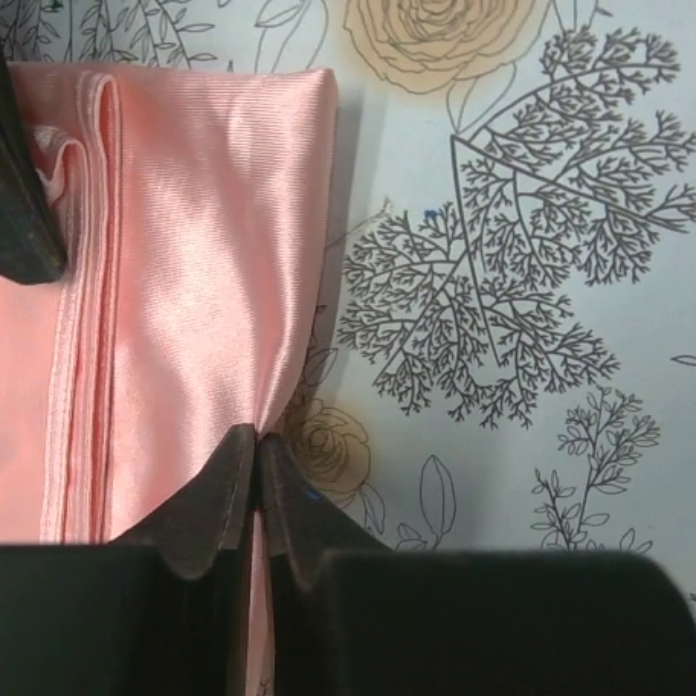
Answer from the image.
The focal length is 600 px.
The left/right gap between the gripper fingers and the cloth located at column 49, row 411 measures 6 cm to the left.
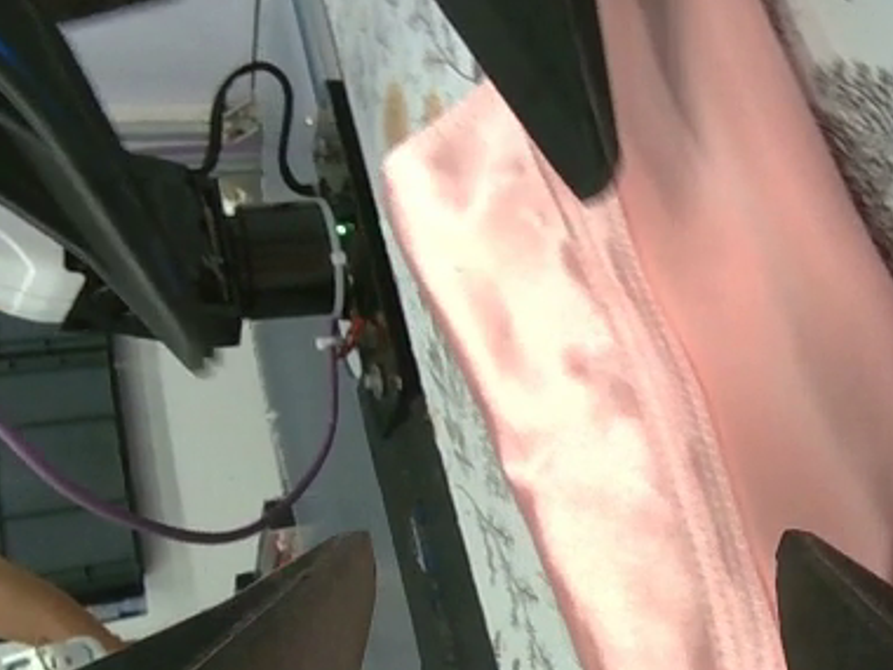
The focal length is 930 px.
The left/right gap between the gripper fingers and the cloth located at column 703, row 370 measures 3 cm to the right.
